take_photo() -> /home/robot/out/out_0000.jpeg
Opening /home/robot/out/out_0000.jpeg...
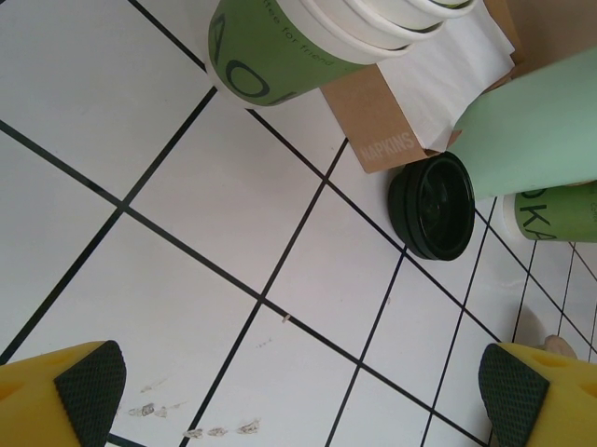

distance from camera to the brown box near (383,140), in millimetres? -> 268 millimetres
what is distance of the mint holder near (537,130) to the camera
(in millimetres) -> 288 millimetres
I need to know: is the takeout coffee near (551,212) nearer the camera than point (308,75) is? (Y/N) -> N
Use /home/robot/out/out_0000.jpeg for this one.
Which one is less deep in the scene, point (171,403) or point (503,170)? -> point (171,403)
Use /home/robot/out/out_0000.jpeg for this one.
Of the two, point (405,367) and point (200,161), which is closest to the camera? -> point (200,161)
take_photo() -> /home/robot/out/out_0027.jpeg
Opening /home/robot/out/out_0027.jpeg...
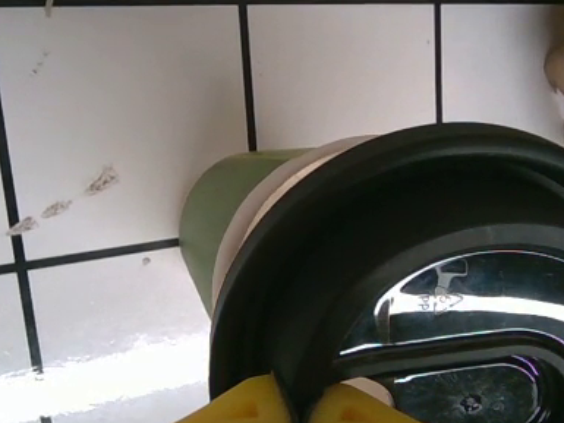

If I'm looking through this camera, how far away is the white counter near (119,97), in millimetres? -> 232 millimetres
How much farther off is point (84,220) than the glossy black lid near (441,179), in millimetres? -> 140 millimetres
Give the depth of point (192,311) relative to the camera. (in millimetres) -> 259 millimetres
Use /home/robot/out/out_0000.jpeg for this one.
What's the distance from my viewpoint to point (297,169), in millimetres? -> 262 millimetres
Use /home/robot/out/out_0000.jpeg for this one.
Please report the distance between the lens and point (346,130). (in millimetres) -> 286 millimetres
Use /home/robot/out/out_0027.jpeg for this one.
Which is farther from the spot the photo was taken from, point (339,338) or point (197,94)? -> point (197,94)
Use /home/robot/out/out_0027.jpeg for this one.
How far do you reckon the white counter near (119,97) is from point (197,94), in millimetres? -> 32 millimetres
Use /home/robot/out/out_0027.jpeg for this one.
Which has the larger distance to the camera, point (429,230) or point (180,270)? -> point (180,270)
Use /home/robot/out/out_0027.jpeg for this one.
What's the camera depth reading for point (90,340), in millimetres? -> 245 millimetres
